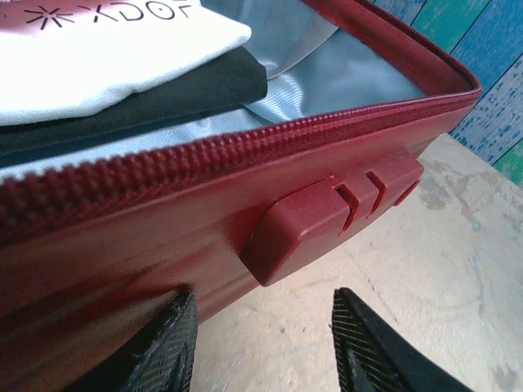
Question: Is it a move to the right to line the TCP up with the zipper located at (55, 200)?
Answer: No

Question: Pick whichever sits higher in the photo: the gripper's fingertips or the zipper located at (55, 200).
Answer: The zipper located at (55, 200)

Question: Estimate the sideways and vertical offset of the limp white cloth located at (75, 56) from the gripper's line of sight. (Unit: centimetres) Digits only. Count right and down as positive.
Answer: [-6.9, -6.6]

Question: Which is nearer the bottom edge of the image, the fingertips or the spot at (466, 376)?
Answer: The spot at (466, 376)

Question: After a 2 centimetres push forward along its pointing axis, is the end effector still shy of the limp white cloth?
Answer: Yes

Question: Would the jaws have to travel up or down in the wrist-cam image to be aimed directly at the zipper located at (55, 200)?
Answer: up

